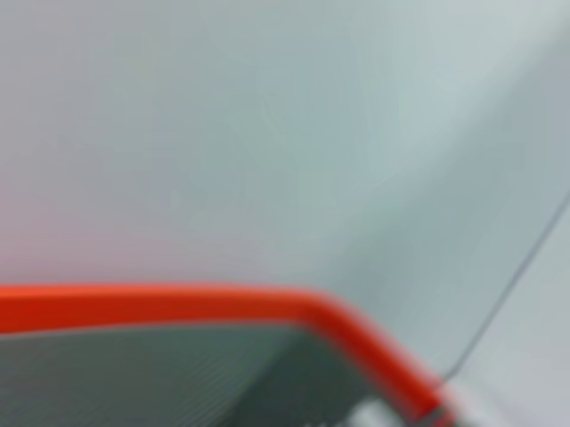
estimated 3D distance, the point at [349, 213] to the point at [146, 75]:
22.8 cm
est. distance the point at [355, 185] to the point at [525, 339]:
49.6 cm
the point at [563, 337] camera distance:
75.6 cm
